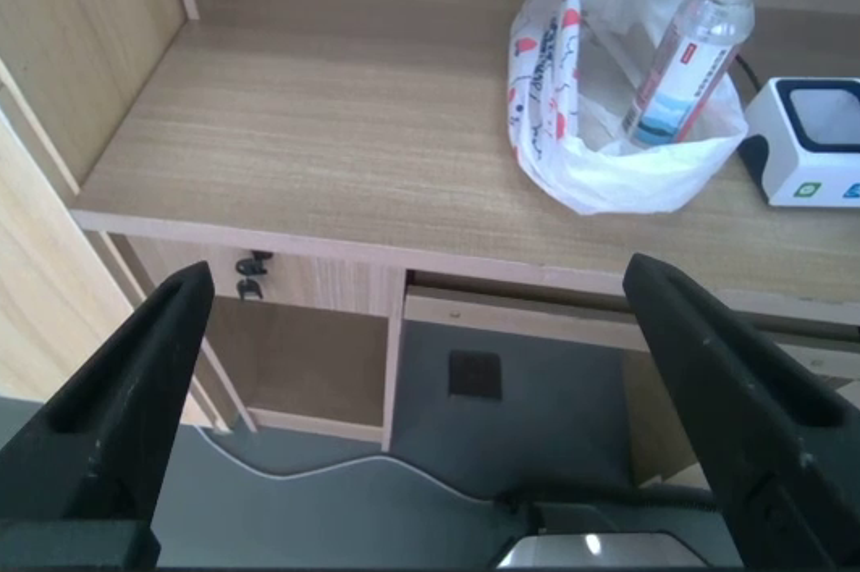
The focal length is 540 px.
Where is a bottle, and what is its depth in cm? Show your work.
Position in the image: (674, 109)
Edges: (658, 49), (715, 85)
Apparent size = sqrt((715 - 658)**2 + (85 - 49)**2) = 67 px
True size ~ 5.4 cm
Distance from the camera = focal length * true size / apparent size = 540 * 5.4 / 67 = 43.5 cm
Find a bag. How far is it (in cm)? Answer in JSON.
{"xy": [566, 121], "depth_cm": 44.7}
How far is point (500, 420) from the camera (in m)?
1.12
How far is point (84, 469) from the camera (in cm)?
7.5
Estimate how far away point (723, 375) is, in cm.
9.3
